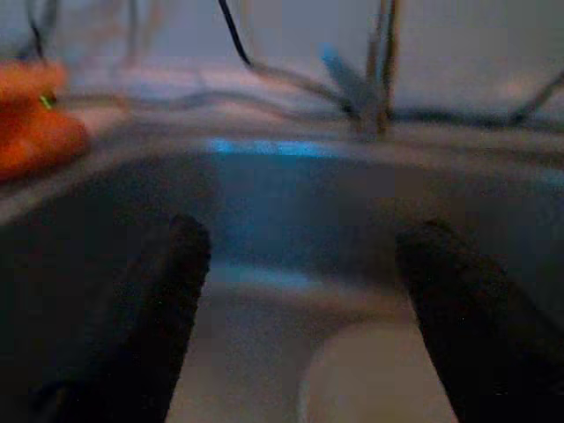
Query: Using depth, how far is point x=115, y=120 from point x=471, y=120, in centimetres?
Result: Around 36 cm.
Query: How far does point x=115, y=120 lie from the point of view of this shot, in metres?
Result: Close to 0.36 m.
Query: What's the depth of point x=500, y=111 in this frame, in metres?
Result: Around 0.35 m.
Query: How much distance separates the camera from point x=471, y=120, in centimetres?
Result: 35 cm from the camera.
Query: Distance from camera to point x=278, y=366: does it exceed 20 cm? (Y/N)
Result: Y
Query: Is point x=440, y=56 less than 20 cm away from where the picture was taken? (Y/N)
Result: N
